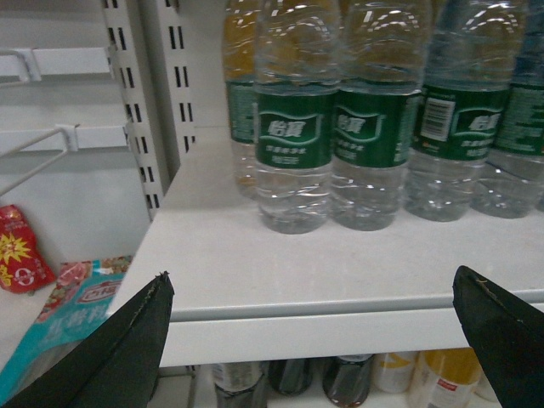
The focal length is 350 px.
Which object has the greater depth, point 314,21 or point 372,393?
Point 372,393.
Between point 90,297 and point 283,92, which is at greater depth?
Point 90,297.
How far would I have to move to get from point 314,21 to point 372,393 in a straight line (mm)? Roughly is fine.
About 456 mm.
What's the distance to point 259,353 from the camera position (mm)? Roughly is fine.
About 229 mm.
Can you tell how far point 94,343 is from the camera (mm)? Roughly is fine.
About 71 mm.
In the actual world, point 94,343 is how far from point 283,92 (mm)? Roughly is fine.
About 202 mm.
